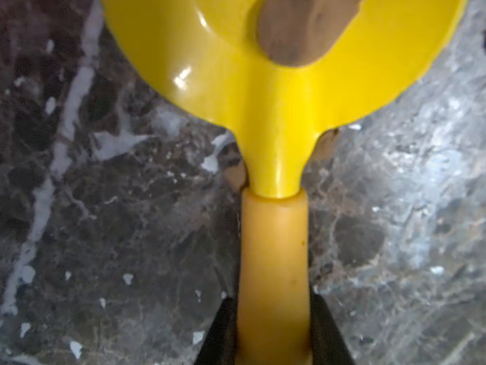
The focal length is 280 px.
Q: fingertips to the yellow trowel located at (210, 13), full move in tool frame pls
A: 1.3cm left, 8.5cm up, 0.9cm forward
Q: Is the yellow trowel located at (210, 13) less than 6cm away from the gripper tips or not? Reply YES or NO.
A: NO
